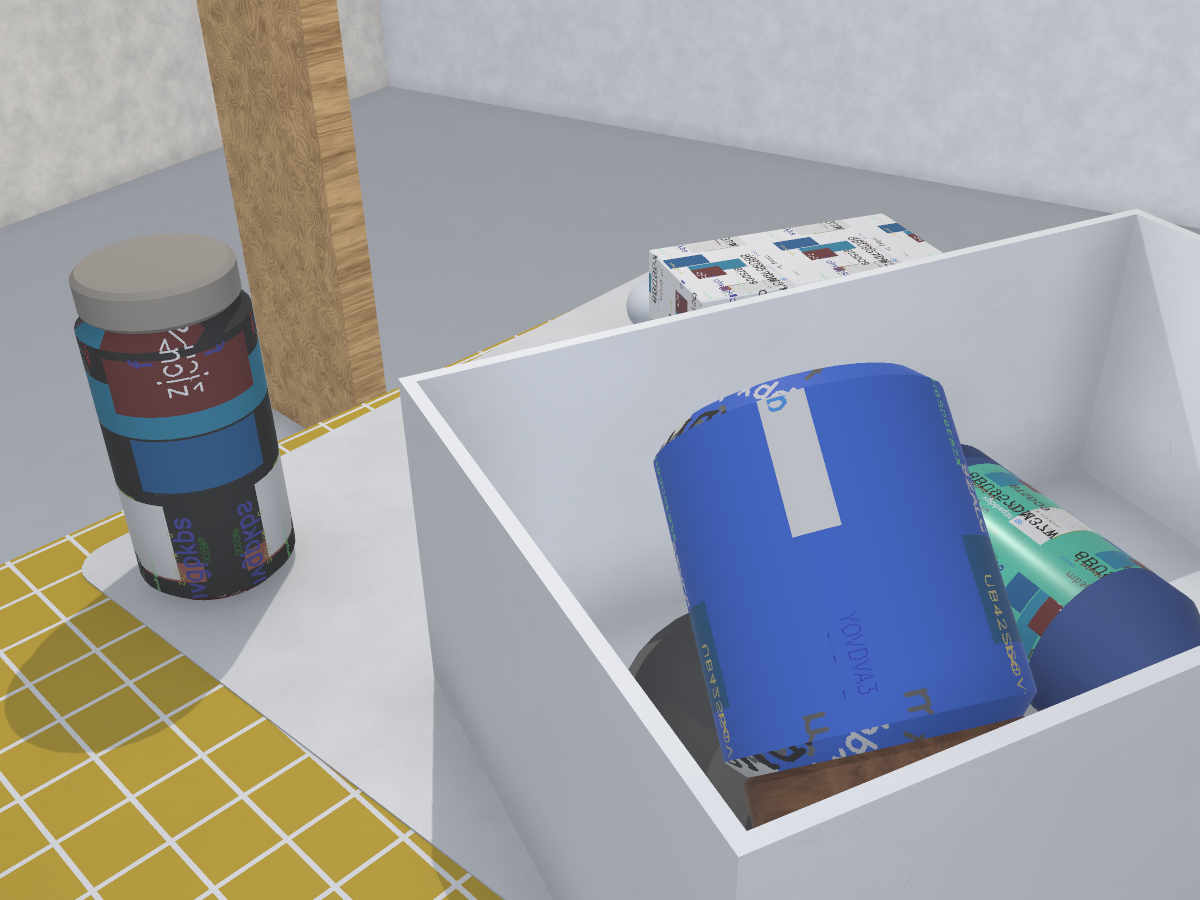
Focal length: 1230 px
Give me the depth of the jar located at (x=184, y=412).
Answer:
Approx. 42.5 cm.
how wide would u say the jar located at (x=184, y=412) is
Answer:
Approx. 5.9 cm.
I need the length of the jar located at (x=184, y=412).
Answer:
Approx. 13.7 cm.
